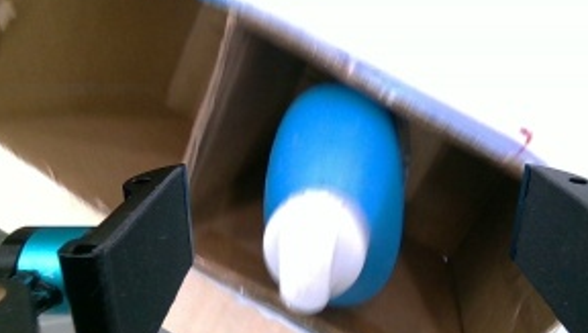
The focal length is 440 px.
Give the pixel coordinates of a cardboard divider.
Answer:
(211, 125)

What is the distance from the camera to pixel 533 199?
0.101 m

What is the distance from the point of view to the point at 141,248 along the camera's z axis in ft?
0.271

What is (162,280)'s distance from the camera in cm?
9.2

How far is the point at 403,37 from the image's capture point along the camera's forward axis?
30.3 centimetres

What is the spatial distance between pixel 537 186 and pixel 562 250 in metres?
0.016

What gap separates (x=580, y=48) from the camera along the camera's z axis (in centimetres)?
27.6

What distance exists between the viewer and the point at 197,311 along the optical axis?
0.393 meters

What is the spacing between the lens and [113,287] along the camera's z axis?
72 mm

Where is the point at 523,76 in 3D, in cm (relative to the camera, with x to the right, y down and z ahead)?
(15.2, -5.9, 28.8)

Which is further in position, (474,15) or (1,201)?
(1,201)

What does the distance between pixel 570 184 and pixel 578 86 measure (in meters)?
0.236

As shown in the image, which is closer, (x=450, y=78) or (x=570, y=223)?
(x=570, y=223)

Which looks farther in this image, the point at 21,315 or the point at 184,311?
the point at 184,311

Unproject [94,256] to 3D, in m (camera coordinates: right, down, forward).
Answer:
(-0.031, 0.014, 0.069)

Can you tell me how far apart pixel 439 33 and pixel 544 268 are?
235 mm

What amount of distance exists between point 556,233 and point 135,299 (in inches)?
3.33

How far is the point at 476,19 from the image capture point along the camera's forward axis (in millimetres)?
289
